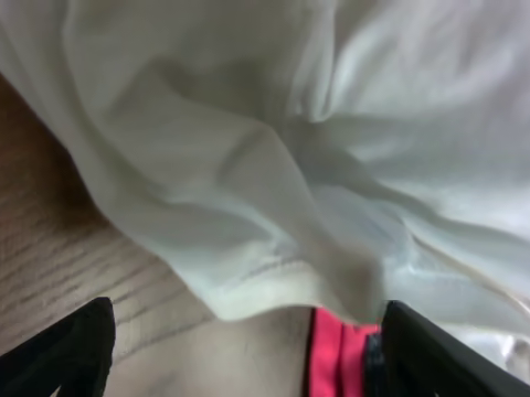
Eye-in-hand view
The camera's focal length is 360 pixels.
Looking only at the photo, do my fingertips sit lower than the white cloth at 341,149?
yes
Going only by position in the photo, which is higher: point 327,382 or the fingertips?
the fingertips
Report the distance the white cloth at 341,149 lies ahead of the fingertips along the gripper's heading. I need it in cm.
5.9 cm
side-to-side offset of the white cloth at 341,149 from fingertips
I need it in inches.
1.4 in to the right
